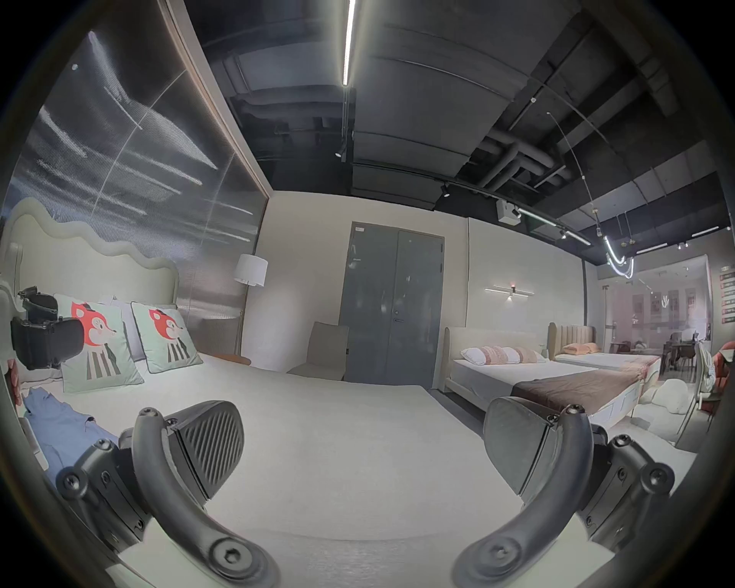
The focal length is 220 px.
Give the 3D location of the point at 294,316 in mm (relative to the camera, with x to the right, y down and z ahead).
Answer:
(-1010, 288, 2878)

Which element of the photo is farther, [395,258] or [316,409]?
[395,258]

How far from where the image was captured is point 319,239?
305.3 cm

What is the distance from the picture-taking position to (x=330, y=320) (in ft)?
9.615

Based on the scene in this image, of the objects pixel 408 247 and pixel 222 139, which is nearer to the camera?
pixel 222 139

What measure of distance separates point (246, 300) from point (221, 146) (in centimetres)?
207.5

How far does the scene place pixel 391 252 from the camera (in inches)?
123.37

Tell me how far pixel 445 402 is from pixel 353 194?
10.598ft

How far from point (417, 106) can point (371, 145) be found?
0.746 meters

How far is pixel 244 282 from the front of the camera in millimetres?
2206

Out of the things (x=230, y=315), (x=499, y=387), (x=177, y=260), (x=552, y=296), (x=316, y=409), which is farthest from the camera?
(x=552, y=296)

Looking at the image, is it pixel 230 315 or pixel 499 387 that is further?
pixel 230 315

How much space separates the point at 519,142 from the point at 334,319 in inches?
147.81

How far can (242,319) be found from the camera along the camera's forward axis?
2770 millimetres

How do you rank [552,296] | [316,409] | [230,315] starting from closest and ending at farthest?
[316,409], [230,315], [552,296]

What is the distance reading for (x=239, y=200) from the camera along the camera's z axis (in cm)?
223.3

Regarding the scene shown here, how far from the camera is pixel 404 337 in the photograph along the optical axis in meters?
3.024

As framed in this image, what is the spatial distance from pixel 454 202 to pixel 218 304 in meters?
3.844

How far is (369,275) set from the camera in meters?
3.069

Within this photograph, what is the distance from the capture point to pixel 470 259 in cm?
322.3

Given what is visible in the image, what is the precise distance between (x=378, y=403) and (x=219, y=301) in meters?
2.141

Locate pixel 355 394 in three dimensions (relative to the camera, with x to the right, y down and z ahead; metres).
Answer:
(-0.067, 0.547, 1.118)

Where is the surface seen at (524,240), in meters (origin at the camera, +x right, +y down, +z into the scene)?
(2.999, -1.055, 3.380)
